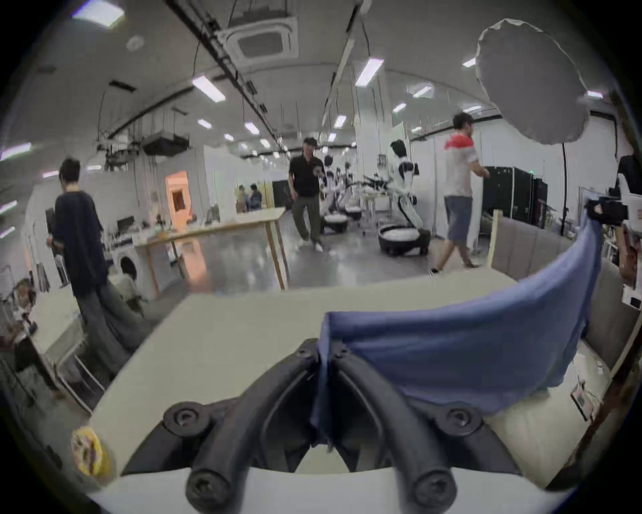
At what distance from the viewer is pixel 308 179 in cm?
288.7

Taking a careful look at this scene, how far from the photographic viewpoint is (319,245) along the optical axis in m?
3.221

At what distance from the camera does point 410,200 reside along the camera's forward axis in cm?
228.3

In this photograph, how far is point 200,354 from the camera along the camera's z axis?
0.575m

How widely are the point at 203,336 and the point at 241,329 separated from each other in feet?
0.608

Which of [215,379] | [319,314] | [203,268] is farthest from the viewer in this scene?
[203,268]

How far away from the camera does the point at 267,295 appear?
3.190ft

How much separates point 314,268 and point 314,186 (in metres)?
1.410

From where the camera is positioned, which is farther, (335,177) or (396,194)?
(335,177)

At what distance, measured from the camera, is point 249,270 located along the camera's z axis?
2529 mm

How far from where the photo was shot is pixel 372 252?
2.746 m

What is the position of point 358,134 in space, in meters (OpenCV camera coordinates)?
(1.136, -3.753, 4.955)

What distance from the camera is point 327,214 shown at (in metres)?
3.814

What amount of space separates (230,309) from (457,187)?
2.136 m

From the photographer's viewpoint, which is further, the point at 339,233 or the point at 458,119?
the point at 339,233

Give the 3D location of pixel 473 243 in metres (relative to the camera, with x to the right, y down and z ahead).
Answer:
(2.228, -0.215, 2.209)

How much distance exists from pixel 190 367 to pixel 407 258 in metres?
2.518

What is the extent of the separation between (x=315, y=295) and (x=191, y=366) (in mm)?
650

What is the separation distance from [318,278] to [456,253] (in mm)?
2058

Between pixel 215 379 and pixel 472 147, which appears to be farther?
pixel 472 147

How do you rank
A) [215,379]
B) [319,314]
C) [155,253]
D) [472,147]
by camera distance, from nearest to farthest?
[215,379] → [319,314] → [472,147] → [155,253]

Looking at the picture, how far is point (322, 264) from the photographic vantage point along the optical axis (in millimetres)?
2509

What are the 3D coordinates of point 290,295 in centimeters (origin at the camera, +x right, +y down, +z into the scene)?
(-15.9, 19.3, 96.0)
